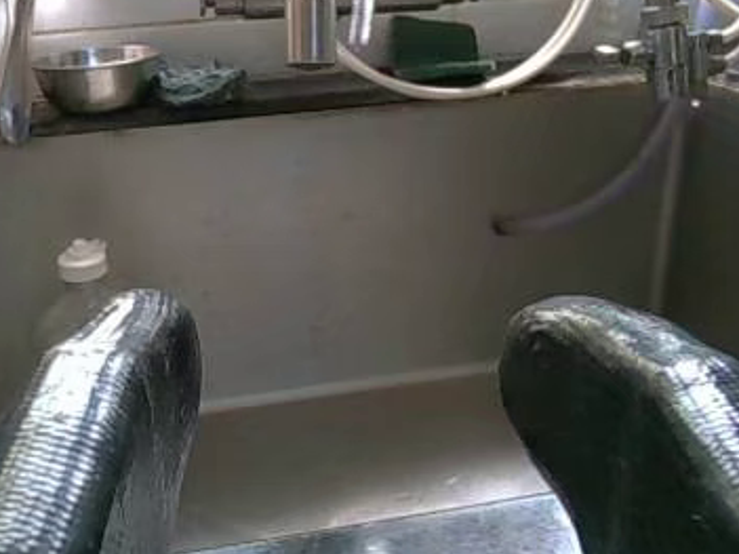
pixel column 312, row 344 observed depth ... 63.5 centimetres
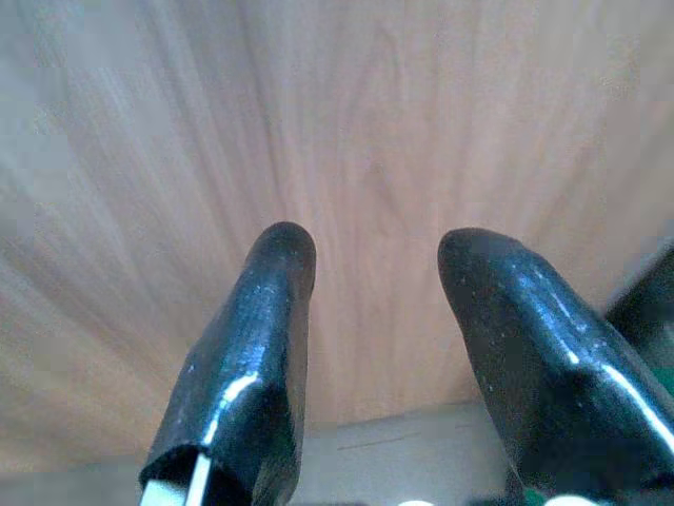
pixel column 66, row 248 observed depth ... 26.8 centimetres
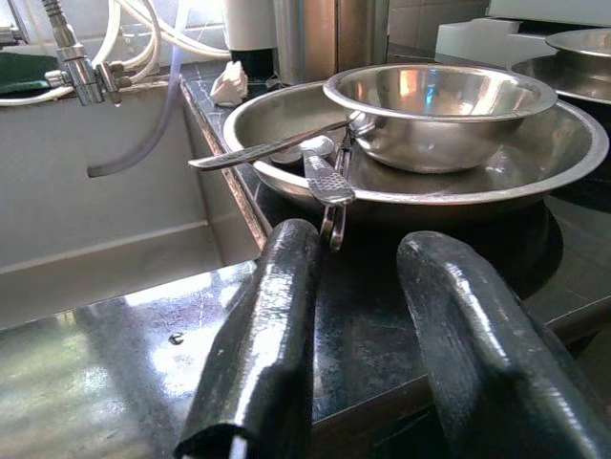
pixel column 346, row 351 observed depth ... 12.8 centimetres
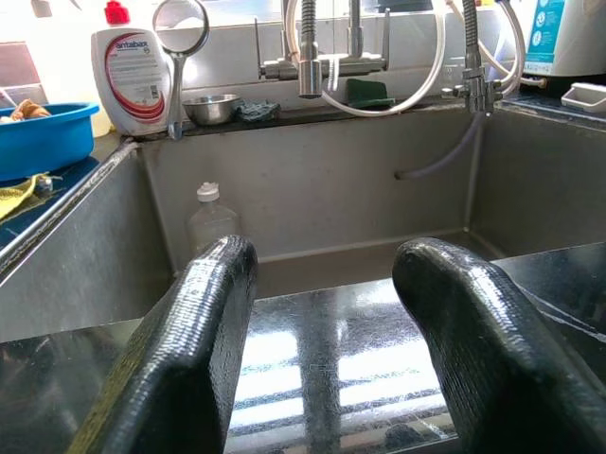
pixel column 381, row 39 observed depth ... 55.8 centimetres
